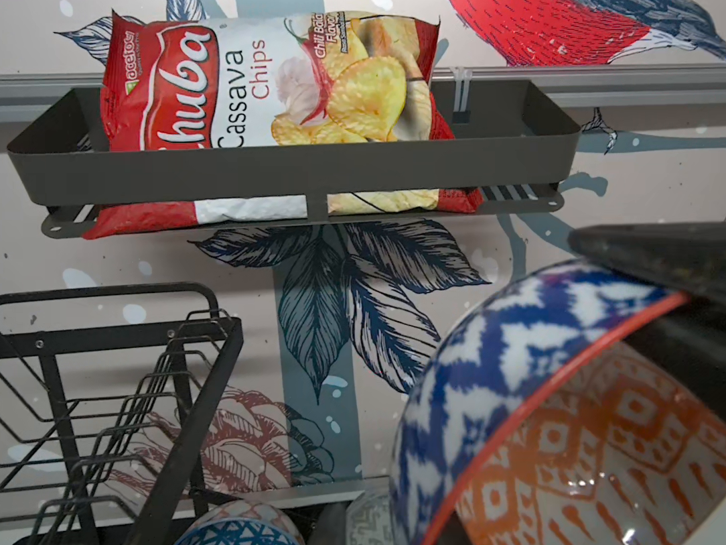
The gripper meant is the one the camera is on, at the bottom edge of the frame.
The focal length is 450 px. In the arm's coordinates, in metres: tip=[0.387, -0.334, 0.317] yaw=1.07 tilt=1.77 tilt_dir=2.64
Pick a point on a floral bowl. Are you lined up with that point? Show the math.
Floral bowl: at (555, 440)
Going straight down, the gripper lands at: (381, 526)
Offset right in the picture ≈ 0.061 m
Offset up in the picture ≈ 0.061 m
Picture right, in the arm's axes = (cos(yaw), sin(yaw)) = (cos(1.07), sin(1.07)) = (0.480, 0.877)
Picture up, in the arm's axes = (-sin(yaw), cos(yaw)) = (-0.877, 0.480)
Move = offset right · picture right + offset up · picture up = 0.061 · (0.480, 0.877) + 0.061 · (-0.877, 0.480) = (-0.024, 0.083) m
Goal = tip + move = (0.387, -0.334) + (-0.024, 0.083) = (0.363, -0.251) m
Distance to move = √((-0.024)² + 0.083²) = 0.086 m
Lined up (within 0.02 m)? 0.086 ≥ 0.02, so no
